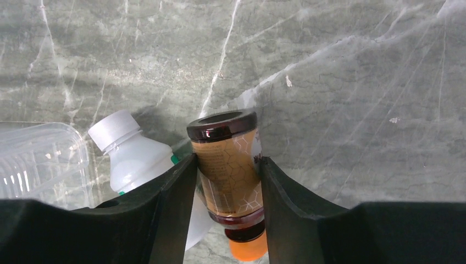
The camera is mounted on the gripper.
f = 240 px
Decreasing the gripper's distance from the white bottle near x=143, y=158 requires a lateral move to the left.
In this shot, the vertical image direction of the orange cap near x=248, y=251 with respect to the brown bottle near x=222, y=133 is down.
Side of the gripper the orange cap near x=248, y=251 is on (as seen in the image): right
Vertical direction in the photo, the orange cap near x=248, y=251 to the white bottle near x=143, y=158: up.
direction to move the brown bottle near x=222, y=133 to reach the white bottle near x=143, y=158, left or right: left
